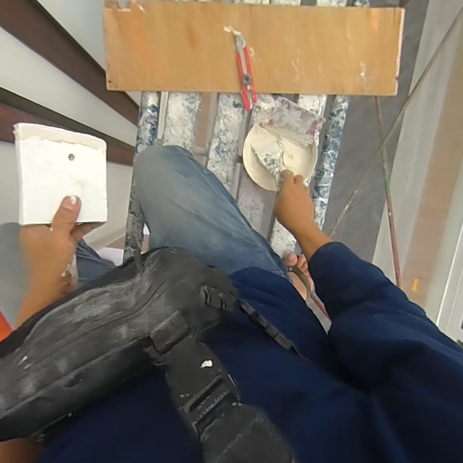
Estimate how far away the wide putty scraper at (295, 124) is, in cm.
65.2
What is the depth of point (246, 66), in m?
0.652
